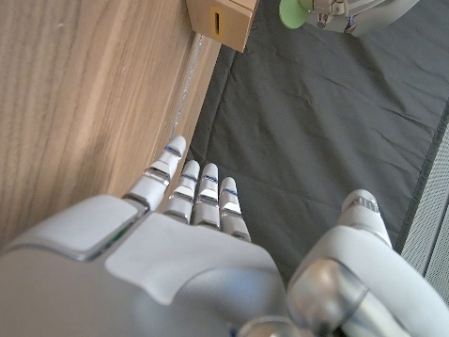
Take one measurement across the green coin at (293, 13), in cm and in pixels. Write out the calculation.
Actual size ≈ 4.0 cm
Edge pixels: (280, 13), (307, 13)
Apparent size = 307 − 280 = 27 px
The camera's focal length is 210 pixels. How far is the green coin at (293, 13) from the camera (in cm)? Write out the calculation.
Distance = focal length × actual size ÷ apparent size = 210 × 4.0 ÷ 27 = 31.1 cm
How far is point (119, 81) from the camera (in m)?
0.189
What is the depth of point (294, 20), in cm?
30.6
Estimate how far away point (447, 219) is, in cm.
127.4
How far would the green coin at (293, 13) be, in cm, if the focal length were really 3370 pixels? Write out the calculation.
Distance = focal length × actual size ÷ apparent size = 3370 × 4.0 ÷ 27 = 499.3 cm
